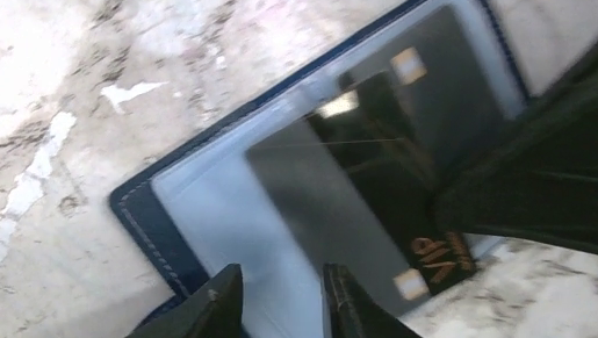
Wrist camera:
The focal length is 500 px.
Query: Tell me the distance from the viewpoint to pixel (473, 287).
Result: 209 millimetres
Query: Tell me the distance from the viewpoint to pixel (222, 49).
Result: 174 millimetres
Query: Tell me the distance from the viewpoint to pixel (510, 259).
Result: 214 millimetres
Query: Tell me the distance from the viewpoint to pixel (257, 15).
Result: 178 millimetres
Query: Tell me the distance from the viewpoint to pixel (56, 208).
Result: 159 millimetres
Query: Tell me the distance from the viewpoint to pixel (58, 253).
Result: 160 millimetres
